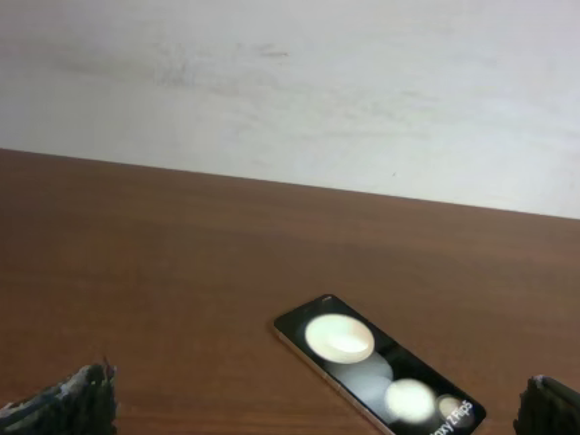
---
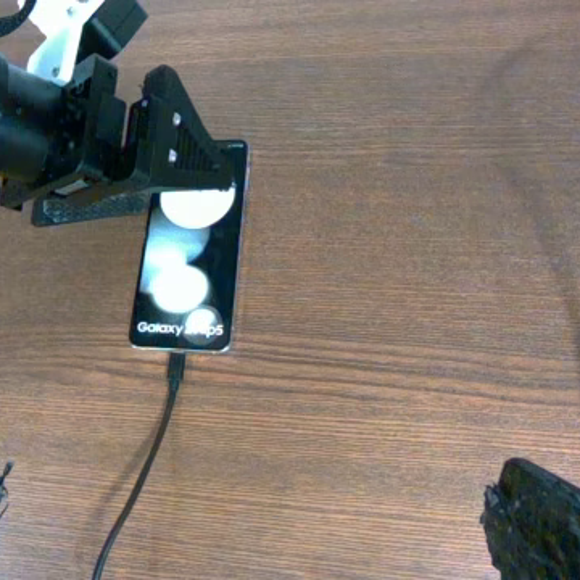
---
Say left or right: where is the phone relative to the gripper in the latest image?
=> Left.
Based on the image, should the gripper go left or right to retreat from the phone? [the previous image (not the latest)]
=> Left.
